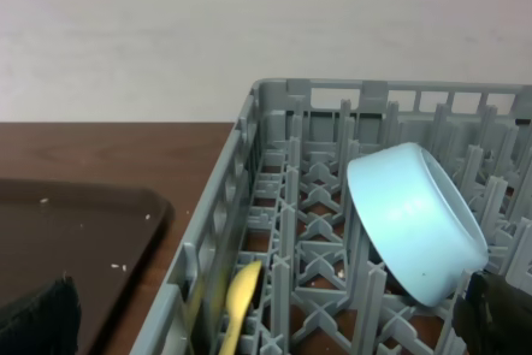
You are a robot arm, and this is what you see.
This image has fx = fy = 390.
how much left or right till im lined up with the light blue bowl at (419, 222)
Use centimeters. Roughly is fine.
9 cm right.
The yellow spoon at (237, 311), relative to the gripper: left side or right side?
Pretty sure it's left.
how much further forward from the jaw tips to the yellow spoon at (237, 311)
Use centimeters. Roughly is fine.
Looks like 13 cm.
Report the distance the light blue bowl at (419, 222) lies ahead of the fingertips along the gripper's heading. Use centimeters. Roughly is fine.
13 cm.
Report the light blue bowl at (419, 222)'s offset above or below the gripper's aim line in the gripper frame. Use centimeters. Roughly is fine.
Move the gripper 6 cm down.
